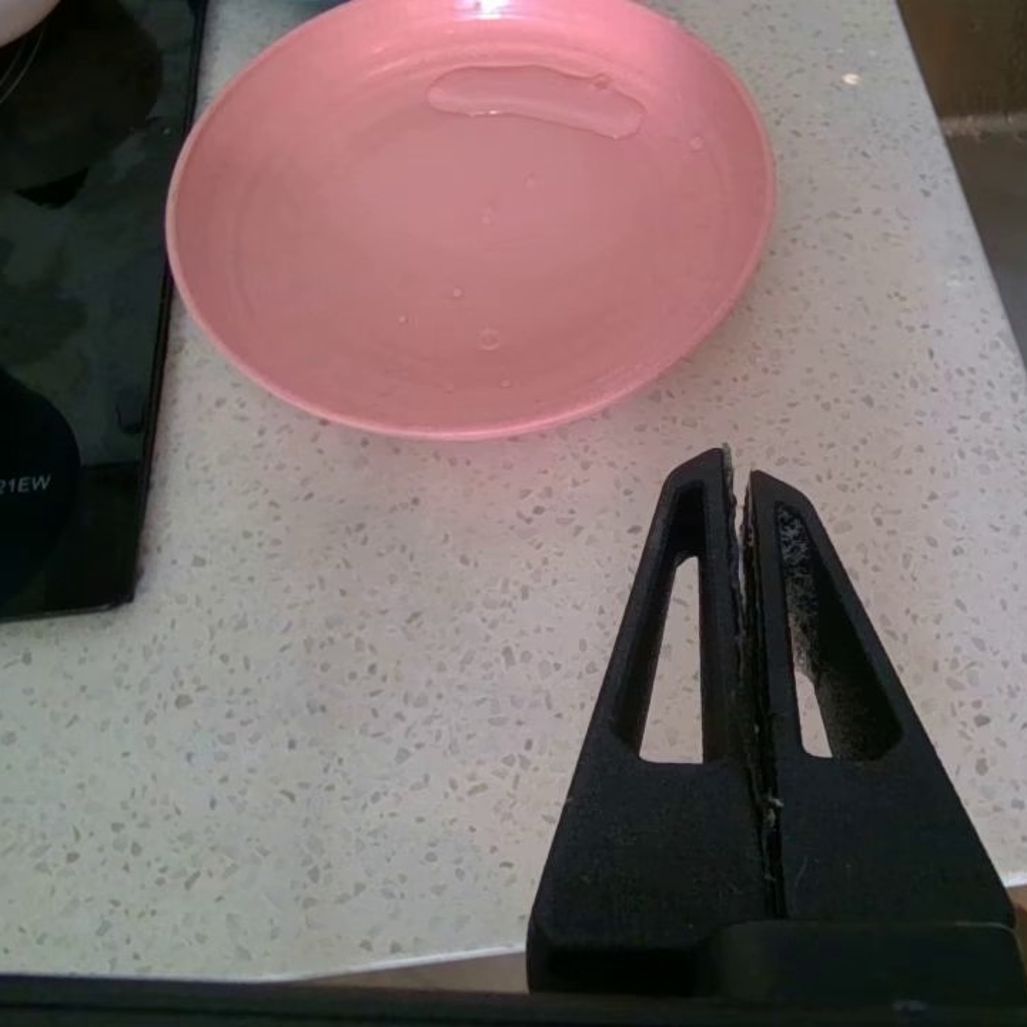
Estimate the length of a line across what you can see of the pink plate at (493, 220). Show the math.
Actual size ≈ 20.4 cm
Opposite edges: (166, 220), (772, 220)
Size in the image = 772 − 166 = 606 px
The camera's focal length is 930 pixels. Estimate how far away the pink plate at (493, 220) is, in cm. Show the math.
Distance = focal length × actual size / size in the image = 930 × 20.4 / 606 = 31.3 cm
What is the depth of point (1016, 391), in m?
0.310
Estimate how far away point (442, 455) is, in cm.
29.9
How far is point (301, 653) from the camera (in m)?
0.269
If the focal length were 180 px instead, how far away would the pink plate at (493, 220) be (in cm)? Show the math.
Distance = focal length × actual size / size in the image = 180 × 20.4 / 606 = 6.1 cm
